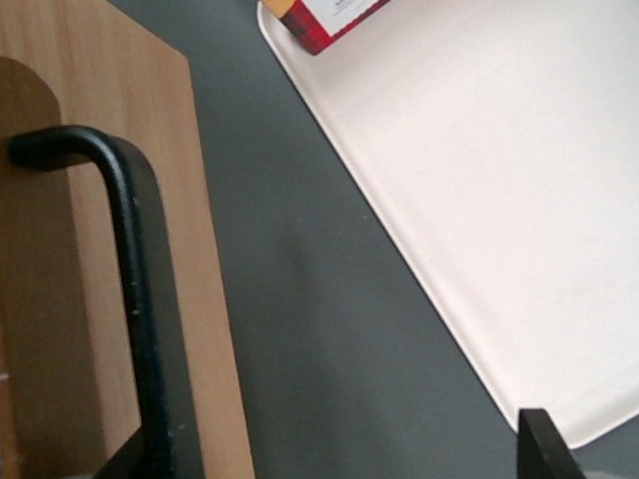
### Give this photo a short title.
Black handle beside a white tray

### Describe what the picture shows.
A wooden piece with a black handle sits on the left of a dark grey surface, with a white tray on the right and part of a red and orange package at the top.

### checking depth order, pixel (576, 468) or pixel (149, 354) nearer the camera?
pixel (576, 468)

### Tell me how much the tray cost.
I can't tell the tray's price from the photo.

